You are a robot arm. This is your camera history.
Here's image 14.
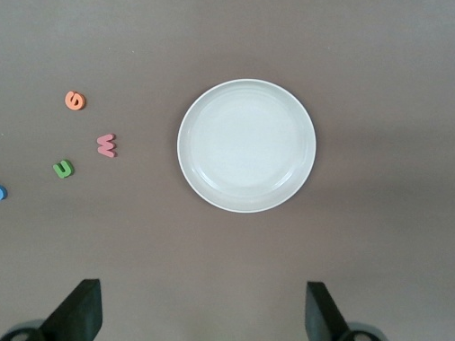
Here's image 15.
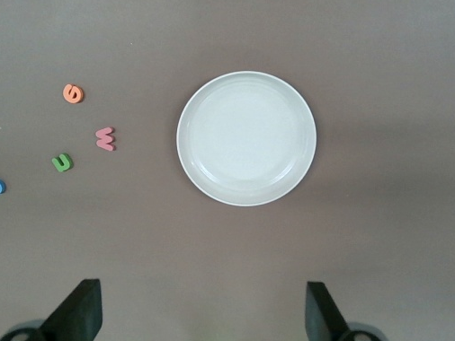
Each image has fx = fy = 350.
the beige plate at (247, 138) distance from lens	20.2 inches
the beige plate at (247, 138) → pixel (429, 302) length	17.0 inches
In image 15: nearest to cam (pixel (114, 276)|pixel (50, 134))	pixel (50, 134)
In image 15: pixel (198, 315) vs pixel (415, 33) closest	pixel (415, 33)
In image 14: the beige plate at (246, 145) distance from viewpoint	20.4 inches
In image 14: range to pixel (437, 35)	18.4 inches
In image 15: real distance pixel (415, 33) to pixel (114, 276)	23.6 inches
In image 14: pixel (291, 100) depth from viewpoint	18.9 inches
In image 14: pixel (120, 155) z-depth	21.0 inches
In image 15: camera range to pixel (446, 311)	23.8 inches
